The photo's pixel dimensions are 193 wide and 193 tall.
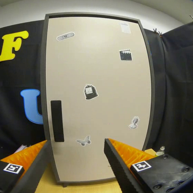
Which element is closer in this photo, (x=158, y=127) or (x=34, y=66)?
(x=34, y=66)

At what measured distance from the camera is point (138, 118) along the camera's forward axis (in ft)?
1.279

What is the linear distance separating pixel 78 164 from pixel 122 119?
0.882ft

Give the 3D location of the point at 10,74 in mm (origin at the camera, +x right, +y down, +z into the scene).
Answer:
(-641, -188, 656)

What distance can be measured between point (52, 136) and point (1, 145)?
0.773 metres

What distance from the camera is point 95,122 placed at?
0.365 m

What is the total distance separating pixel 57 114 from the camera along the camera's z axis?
34.3 centimetres

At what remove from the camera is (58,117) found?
1.130ft

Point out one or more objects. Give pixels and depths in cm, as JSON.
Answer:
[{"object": "dark vertical handle", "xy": [57, 120], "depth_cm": 34.4}]

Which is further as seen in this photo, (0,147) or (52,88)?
(0,147)

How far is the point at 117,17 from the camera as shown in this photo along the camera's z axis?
0.341 meters

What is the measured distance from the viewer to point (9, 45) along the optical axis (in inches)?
24.49

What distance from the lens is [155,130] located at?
1.025 m

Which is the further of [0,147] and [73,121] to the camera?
[0,147]

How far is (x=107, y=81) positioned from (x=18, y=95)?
687 millimetres

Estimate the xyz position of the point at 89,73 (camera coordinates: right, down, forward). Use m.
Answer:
(-0.019, -0.083, 0.349)

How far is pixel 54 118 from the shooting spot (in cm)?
34.2

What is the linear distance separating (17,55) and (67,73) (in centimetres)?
65.6
